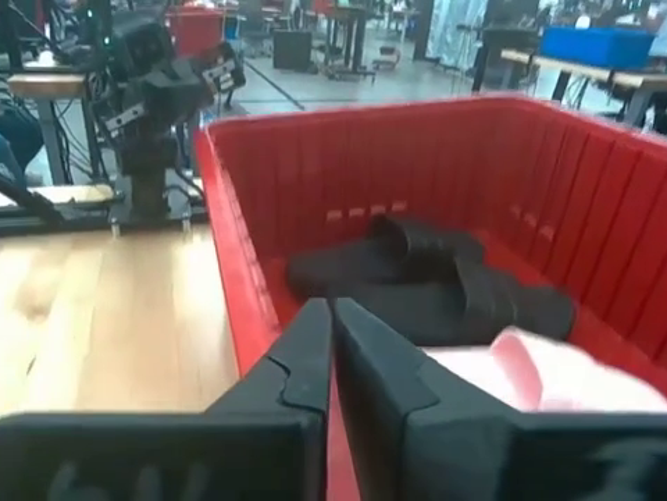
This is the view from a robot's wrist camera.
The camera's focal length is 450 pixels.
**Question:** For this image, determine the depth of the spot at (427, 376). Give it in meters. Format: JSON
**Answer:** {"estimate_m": 0.071}

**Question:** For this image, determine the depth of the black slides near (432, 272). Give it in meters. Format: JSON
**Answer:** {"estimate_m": 0.568}

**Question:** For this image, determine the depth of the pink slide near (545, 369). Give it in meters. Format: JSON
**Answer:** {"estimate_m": 0.383}

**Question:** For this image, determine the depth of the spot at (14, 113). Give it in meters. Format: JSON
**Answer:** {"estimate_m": 1.899}

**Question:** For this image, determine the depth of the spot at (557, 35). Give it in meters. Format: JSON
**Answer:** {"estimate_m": 3.219}

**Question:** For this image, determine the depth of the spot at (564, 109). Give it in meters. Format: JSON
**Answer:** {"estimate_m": 0.555}

